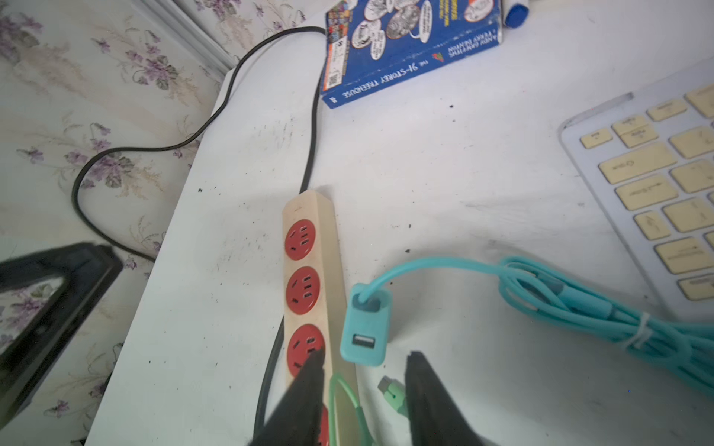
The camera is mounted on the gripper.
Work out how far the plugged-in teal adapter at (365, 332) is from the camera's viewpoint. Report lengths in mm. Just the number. 143
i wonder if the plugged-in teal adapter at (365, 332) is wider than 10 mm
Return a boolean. true
